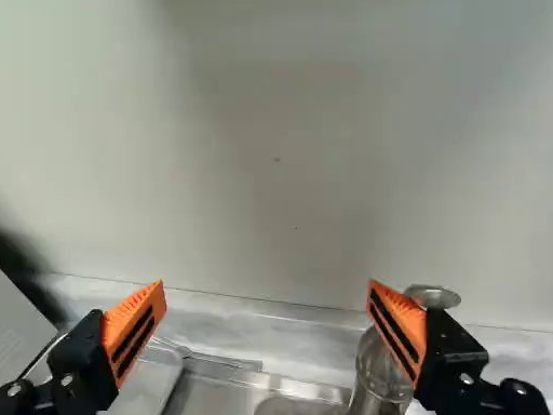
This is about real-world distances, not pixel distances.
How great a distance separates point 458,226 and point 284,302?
217 mm

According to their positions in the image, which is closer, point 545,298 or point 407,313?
point 407,313

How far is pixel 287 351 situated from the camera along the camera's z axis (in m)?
0.357

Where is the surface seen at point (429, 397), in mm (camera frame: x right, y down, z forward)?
(66, 82, 108)

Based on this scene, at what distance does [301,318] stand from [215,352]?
16.3 cm

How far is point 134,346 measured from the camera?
132 millimetres

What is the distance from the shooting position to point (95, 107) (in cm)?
24.2

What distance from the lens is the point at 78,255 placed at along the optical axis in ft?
1.234

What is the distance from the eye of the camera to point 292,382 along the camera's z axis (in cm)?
34.5

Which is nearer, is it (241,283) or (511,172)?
(511,172)

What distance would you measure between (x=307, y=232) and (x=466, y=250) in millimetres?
152

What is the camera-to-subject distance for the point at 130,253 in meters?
0.349

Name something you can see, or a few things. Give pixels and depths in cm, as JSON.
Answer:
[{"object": "faucet", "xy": [378, 373], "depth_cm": 19.1}]

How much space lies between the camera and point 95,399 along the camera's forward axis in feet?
0.327

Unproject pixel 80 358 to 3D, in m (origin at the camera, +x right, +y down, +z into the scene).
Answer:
(-0.080, 0.061, 0.096)

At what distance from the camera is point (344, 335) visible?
1.060 ft

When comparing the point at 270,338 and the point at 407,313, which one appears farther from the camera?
the point at 270,338

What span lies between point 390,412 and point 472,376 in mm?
134
